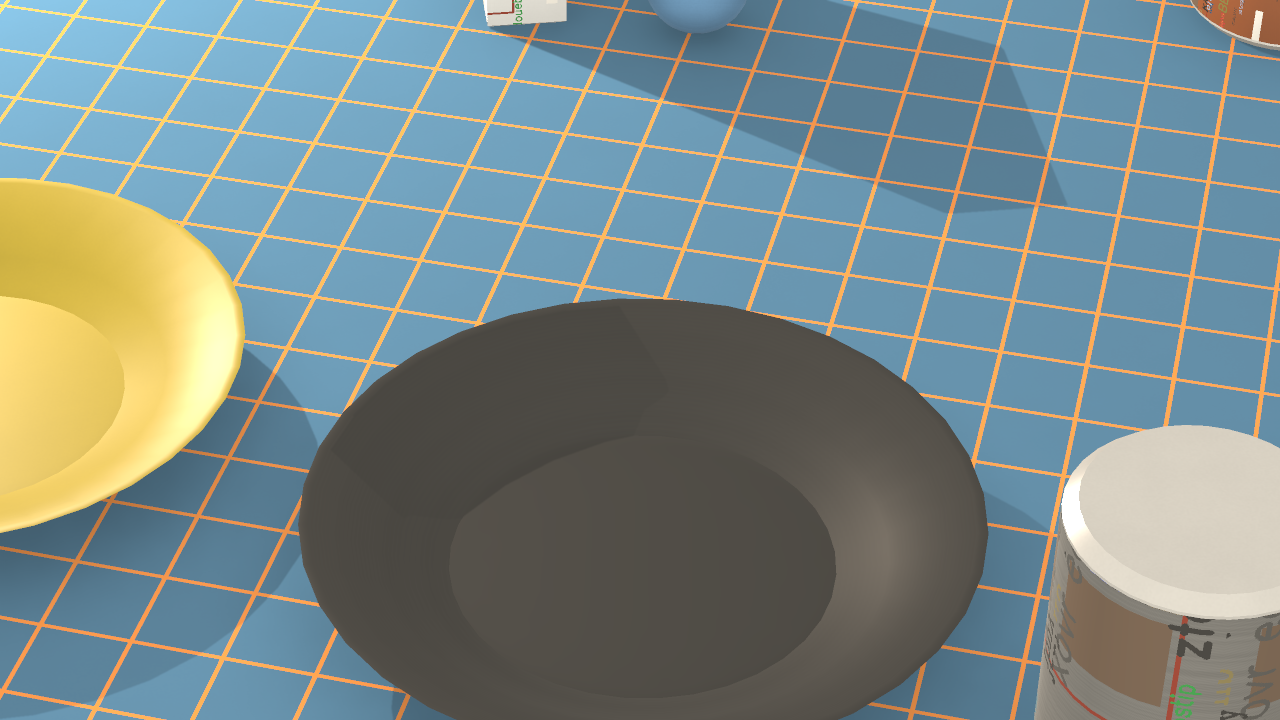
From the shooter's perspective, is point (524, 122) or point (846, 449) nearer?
point (846, 449)

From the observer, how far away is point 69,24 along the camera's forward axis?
1184 mm

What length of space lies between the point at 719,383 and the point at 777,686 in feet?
0.44

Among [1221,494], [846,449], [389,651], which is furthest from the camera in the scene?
[846,449]

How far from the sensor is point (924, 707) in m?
0.91

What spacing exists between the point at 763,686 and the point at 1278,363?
0.24 m

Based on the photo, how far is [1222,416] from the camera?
3.317ft

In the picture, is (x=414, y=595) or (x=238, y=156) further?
(x=238, y=156)

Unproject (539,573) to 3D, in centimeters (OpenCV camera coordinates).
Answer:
(-3.0, 6.4, 94.3)

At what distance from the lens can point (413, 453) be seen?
0.97 metres

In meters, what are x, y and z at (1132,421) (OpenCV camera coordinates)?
(0.159, 0.020, 1.008)

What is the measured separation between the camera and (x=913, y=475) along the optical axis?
96.0cm

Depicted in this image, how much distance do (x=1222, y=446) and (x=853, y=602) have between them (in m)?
0.14

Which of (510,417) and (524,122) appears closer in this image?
(510,417)

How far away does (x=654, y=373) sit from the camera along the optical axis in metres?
1.00

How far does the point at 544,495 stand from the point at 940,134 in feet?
0.81

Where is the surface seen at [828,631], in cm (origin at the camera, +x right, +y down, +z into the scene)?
(5.6, 8.0, 92.2)

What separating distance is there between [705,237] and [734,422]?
4.29 inches

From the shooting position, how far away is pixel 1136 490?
81.5 centimetres

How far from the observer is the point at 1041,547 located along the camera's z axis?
37.84 inches

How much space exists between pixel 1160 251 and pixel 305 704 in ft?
1.16

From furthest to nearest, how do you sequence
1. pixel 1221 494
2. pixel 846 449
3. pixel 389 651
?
1. pixel 846 449
2. pixel 389 651
3. pixel 1221 494

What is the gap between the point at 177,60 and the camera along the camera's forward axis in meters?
1.17
